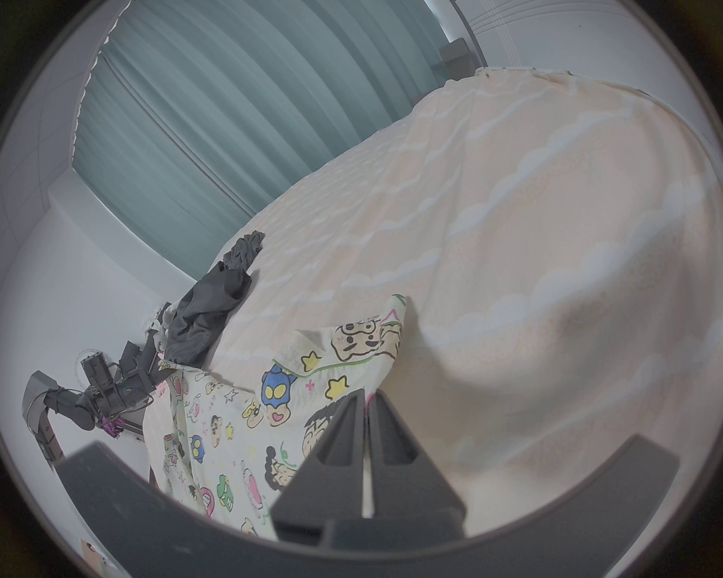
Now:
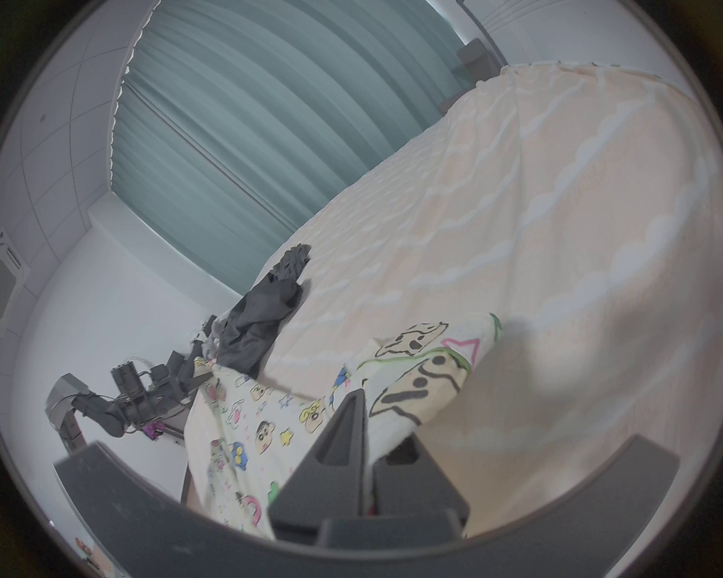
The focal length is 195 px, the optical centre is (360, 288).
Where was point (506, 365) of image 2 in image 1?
[414, 377]
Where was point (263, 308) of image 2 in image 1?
[208, 299]
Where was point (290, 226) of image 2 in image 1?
[249, 211]
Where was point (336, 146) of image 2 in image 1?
[303, 131]
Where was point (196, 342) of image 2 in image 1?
[150, 332]
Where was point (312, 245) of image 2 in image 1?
[266, 233]
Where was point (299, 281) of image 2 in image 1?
[249, 271]
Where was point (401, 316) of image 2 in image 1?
[330, 317]
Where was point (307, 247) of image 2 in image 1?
[261, 235]
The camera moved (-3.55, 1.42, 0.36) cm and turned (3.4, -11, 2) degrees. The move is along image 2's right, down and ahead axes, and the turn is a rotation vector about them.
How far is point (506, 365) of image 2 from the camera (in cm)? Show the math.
Same point in image 1: (414, 377)
Lens distortion: too large to triangulate
Estimated depth: about 10.5 cm
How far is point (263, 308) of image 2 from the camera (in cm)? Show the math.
Same point in image 1: (208, 299)
Lens distortion: too large to triangulate
Estimated depth: about 41.3 cm
